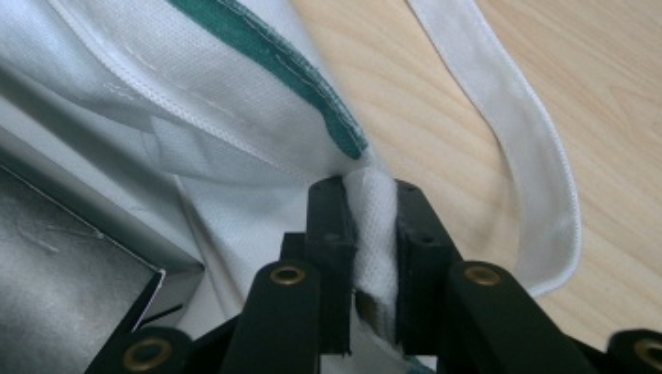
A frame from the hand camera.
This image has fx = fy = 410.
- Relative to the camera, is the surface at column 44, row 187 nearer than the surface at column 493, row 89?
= Yes
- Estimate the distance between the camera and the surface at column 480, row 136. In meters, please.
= 0.180
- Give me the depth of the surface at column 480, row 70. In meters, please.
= 0.183
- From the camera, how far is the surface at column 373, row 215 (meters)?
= 0.089
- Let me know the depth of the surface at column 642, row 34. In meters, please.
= 0.203
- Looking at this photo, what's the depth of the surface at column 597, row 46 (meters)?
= 0.198
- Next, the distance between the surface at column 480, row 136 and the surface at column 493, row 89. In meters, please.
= 0.022
